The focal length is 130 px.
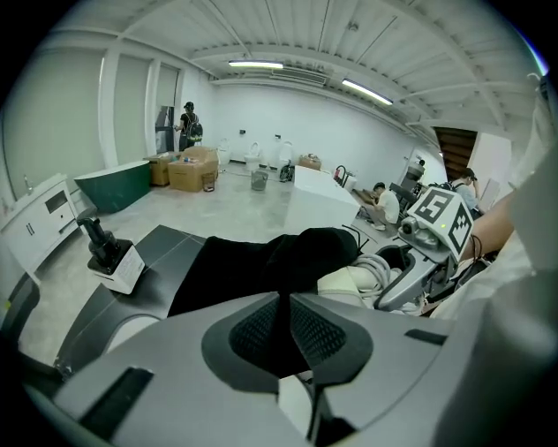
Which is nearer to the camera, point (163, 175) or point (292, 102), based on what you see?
point (163, 175)

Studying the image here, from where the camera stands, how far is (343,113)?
115.87 inches

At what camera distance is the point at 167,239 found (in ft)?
0.814

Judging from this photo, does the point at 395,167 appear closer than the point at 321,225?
No

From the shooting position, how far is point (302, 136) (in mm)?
3503

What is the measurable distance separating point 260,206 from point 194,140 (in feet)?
6.936

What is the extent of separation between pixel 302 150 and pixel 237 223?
3289 millimetres

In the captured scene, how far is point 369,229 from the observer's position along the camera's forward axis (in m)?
2.146

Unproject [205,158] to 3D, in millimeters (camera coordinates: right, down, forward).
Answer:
(-1309, -1154, 2086)

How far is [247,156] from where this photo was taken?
11.384ft

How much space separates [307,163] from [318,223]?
2.429 meters

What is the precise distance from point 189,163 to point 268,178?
188.8 cm

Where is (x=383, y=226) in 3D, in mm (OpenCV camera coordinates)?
(2031, 52, 2195)

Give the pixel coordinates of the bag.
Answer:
(245, 262)

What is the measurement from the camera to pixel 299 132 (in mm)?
3467

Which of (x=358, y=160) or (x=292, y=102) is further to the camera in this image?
(x=358, y=160)

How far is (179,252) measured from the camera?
0.232 m

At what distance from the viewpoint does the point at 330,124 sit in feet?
10.412
